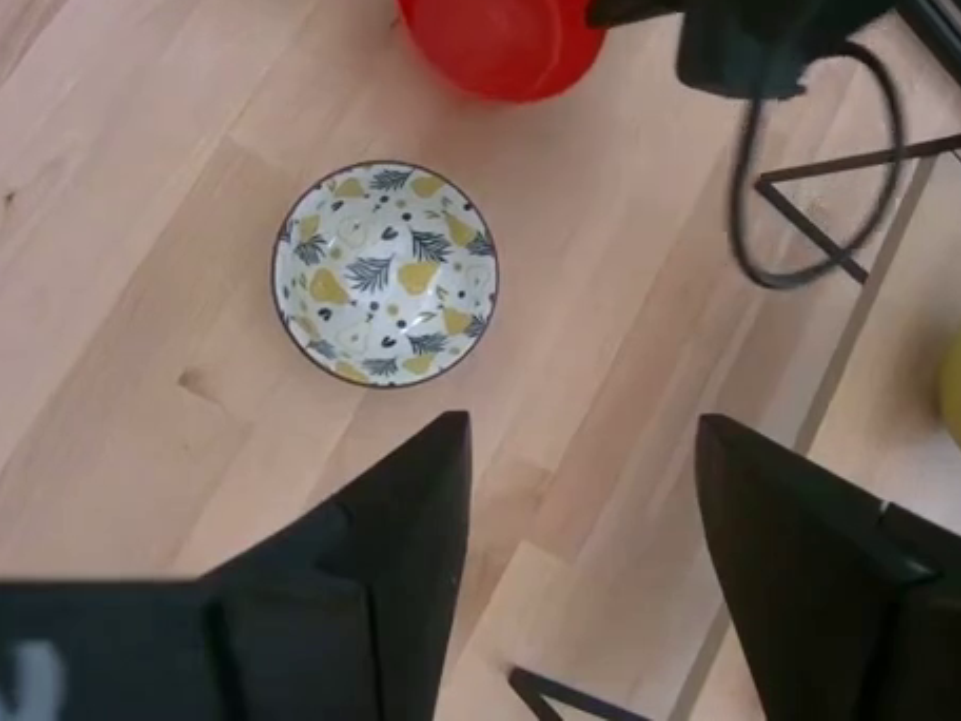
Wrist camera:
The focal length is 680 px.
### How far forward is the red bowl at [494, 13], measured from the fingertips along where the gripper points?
about 35.8 centimeters

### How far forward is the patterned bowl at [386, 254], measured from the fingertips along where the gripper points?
about 30.2 centimeters

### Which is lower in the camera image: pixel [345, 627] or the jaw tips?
pixel [345, 627]

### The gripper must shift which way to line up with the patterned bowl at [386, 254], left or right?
left

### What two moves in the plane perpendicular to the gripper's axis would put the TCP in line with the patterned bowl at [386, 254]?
left by 9.0 centimeters, down by 3.8 centimeters

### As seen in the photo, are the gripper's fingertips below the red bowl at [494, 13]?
yes

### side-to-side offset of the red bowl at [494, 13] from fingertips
left by 2.6 centimeters

